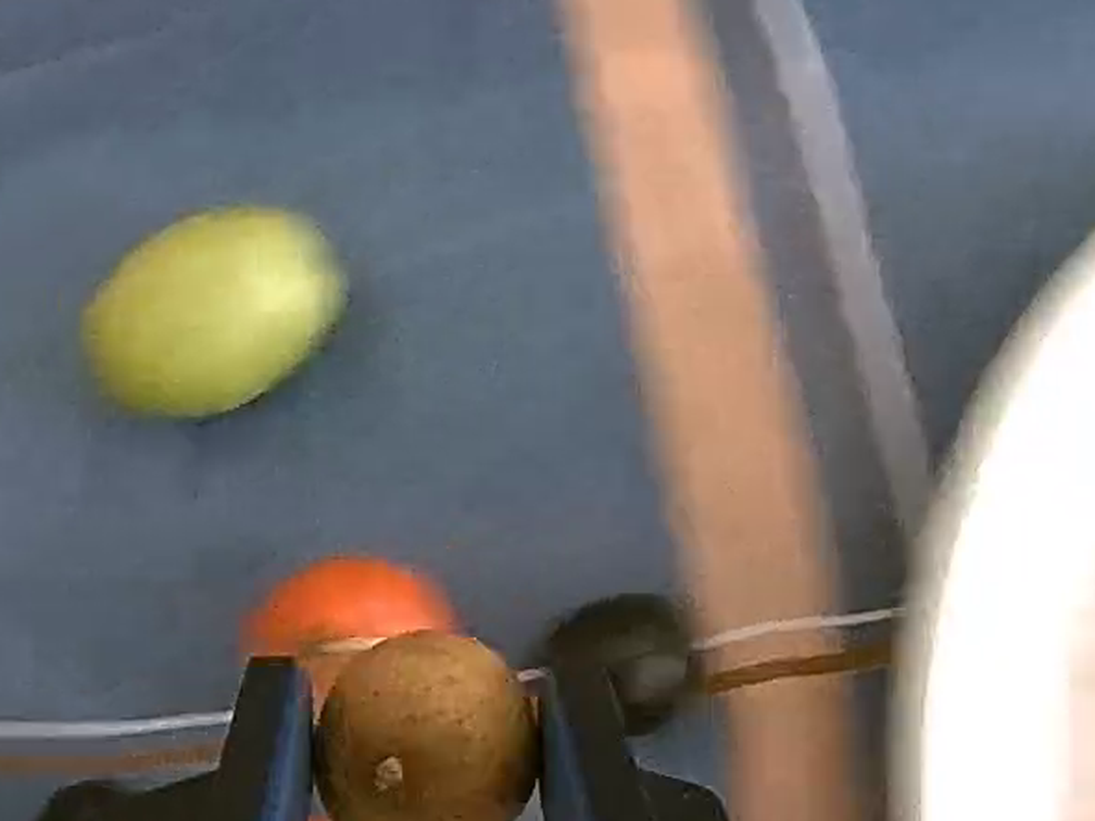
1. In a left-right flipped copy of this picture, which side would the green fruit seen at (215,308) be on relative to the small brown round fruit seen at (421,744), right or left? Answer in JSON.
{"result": "right"}
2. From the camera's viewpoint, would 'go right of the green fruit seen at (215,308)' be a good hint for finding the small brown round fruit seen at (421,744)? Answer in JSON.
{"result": "yes"}
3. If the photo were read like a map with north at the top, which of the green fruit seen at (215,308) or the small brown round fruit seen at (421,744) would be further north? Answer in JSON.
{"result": "the green fruit"}
